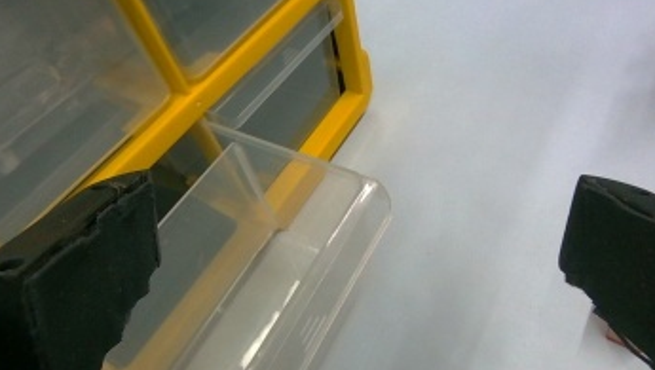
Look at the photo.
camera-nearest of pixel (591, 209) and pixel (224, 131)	pixel (591, 209)
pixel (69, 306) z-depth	2.4 inches
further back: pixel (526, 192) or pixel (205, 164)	pixel (526, 192)
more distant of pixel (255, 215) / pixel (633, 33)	pixel (633, 33)
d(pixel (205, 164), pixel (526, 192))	7.6 inches
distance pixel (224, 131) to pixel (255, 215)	2.7 inches
